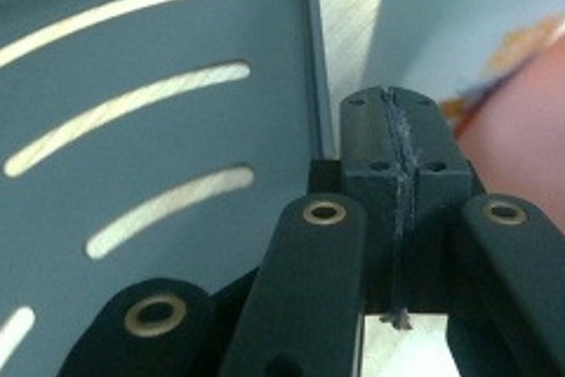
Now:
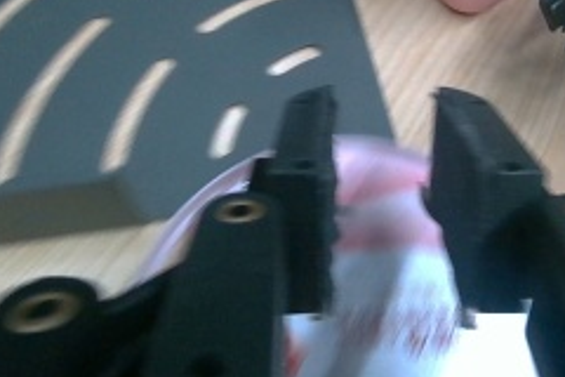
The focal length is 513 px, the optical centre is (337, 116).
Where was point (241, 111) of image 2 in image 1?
out of view
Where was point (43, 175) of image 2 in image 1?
out of view
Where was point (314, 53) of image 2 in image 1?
hidden
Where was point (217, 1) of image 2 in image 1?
[116, 196]
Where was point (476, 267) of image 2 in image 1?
on the gripper
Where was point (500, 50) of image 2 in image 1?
hidden
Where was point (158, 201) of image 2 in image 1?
out of view
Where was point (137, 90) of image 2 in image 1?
out of view
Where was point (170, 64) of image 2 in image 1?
[27, 319]
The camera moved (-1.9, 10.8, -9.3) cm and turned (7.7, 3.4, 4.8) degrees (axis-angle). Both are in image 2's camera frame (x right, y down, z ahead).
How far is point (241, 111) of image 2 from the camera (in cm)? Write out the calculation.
In image 1: out of view, so can't triangulate
Estimated depth ≈ 21.5 cm
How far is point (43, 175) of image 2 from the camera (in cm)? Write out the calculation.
In image 1: out of view, so can't triangulate
Estimated depth ≈ 19.3 cm
